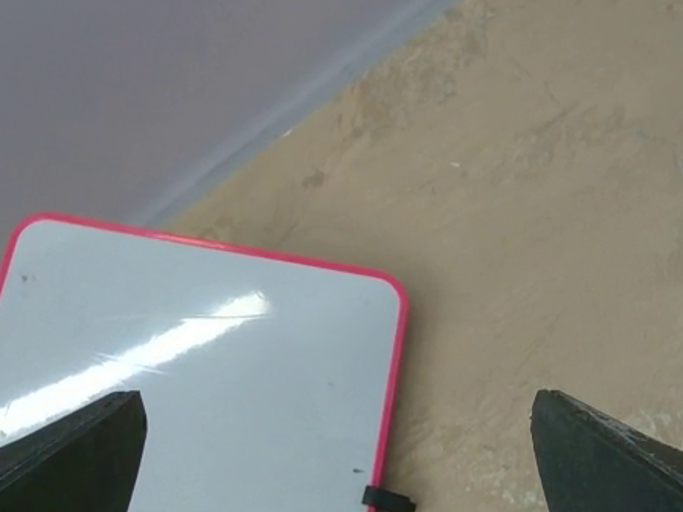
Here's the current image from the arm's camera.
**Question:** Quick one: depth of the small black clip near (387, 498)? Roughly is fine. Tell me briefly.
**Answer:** Estimated at 44 centimeters.

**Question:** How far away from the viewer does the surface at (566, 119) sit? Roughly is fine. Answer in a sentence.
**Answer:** The depth is 51 centimeters.

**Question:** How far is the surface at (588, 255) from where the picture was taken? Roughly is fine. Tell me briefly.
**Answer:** Close to 46 centimeters.

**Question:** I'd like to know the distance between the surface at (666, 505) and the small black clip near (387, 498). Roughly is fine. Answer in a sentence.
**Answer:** My estimate is 38 centimeters.

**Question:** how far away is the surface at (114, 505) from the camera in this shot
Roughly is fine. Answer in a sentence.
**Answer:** That's 13 centimeters.

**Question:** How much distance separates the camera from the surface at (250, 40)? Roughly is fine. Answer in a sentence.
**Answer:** The surface at (250, 40) sits about 61 centimeters away.

